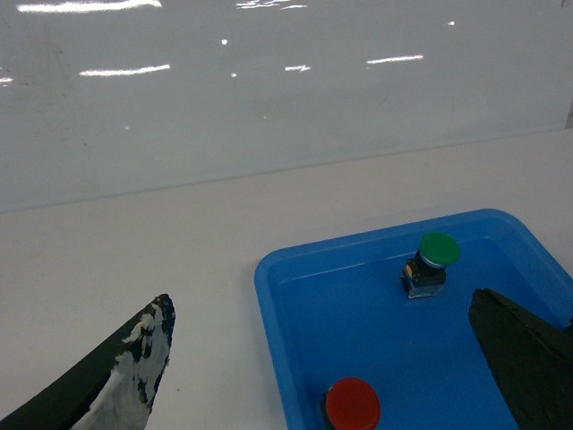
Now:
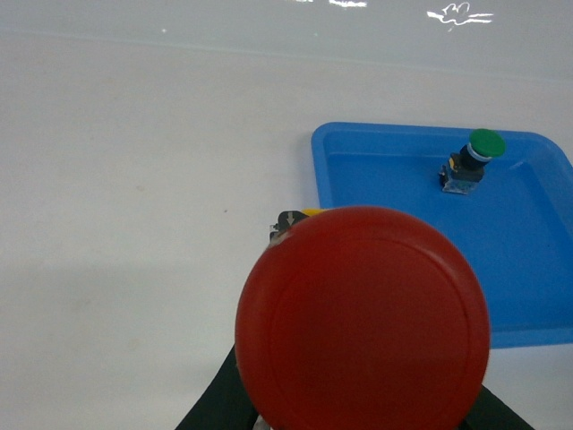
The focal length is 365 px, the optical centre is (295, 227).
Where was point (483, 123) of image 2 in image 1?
[437, 203]
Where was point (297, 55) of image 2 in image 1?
[234, 173]
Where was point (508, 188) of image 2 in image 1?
[478, 276]
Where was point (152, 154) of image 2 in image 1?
[85, 331]
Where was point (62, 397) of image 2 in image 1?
out of view
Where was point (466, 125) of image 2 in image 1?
[419, 211]
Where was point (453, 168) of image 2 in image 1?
[412, 277]
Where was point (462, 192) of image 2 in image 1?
[430, 294]
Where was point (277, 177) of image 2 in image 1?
[226, 327]
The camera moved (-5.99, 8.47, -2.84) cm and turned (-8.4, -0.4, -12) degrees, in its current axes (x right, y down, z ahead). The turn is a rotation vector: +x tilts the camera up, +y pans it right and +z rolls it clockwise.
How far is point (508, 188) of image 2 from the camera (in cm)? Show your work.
Match in image 1: (478, 276)
Lens distortion: small
With the camera's turn undone = (478, 276) rotated by (8.4, 0.4, 12) degrees = (470, 259)
Shift in y = 259 - 188 = 71 px
Pixels from centre = 259 - 227 = 32 px
Depth = (focal length * move down - pixels from centre * move ahead) / shift = (365 * 8.47 - 32 * (-2.84)) / 71 = (3091.55 - (-90.88)) / 71 = 3182.43 / 71 = 44.8 cm
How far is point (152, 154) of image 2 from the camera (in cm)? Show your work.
Match in image 1: (85, 331)
Lens distortion: small
With the camera's turn undone = (85, 331) rotated by (8.4, 0.4, 12) degrees = (82, 231)
Shift in y = 231 - 154 = 77 px
Pixels from centre = 231 - 227 = 4 px
Depth = (focal length * move down - pixels from centre * move ahead) / shift = (365 * 8.47 - 4 * (-2.84)) / 77 = (3091.55 - (-11.36)) / 77 = 3102.91 / 77 = 40.3 cm
